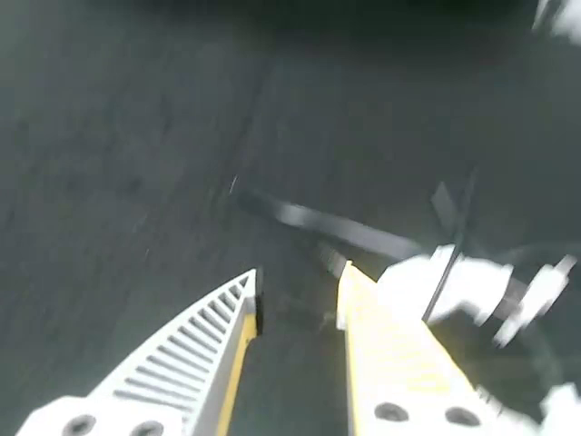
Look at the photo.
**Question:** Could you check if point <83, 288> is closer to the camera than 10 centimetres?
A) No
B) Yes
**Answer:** A

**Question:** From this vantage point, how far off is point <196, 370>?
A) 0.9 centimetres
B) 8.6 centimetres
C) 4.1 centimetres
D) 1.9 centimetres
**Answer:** B

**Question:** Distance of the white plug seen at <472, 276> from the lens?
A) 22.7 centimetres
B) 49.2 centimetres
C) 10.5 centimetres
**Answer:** A

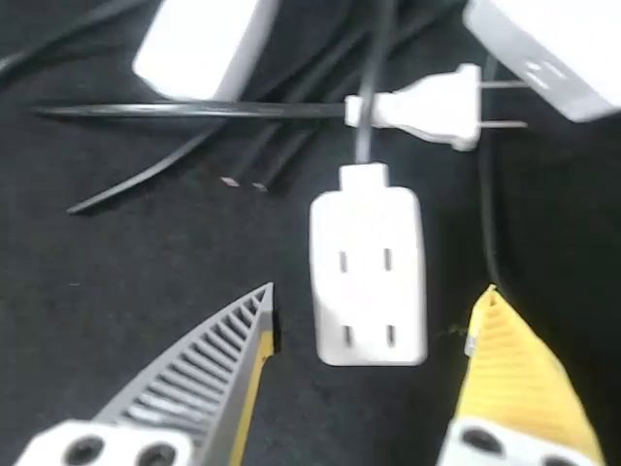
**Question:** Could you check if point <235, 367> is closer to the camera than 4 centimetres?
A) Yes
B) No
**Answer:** B

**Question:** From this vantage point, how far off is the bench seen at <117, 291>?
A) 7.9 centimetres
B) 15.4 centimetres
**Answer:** B

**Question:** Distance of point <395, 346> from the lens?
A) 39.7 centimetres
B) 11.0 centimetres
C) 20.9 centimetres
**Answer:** B

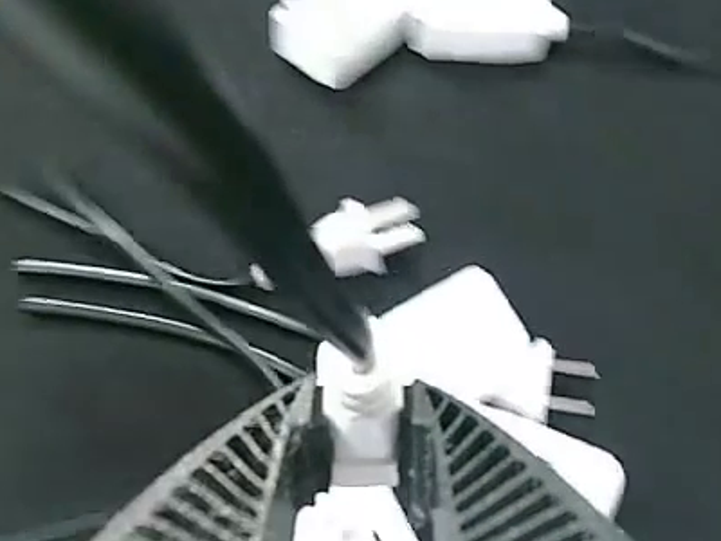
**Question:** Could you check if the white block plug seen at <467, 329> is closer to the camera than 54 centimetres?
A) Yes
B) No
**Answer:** A

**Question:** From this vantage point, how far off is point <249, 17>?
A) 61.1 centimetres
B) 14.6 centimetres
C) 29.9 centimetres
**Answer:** C

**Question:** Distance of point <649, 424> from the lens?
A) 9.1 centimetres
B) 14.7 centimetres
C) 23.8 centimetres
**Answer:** C

